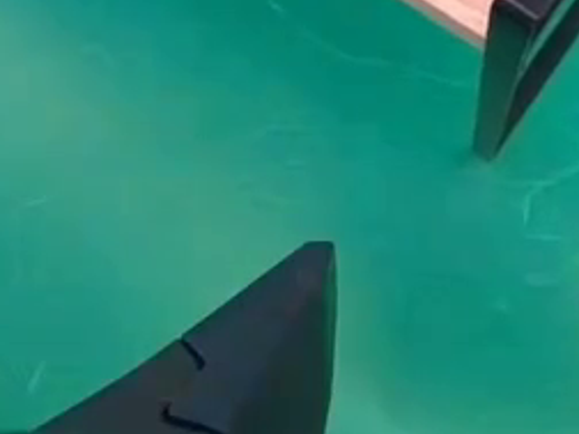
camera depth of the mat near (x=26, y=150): 367 mm
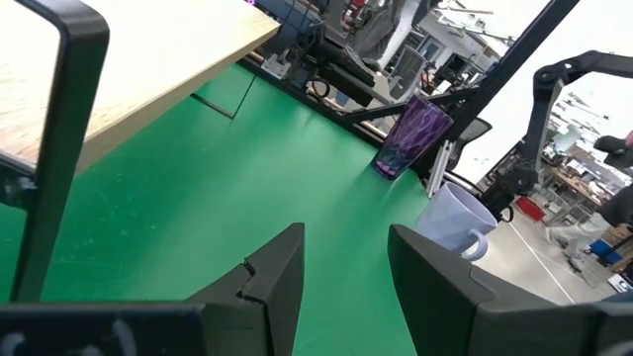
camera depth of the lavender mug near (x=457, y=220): 444 mm
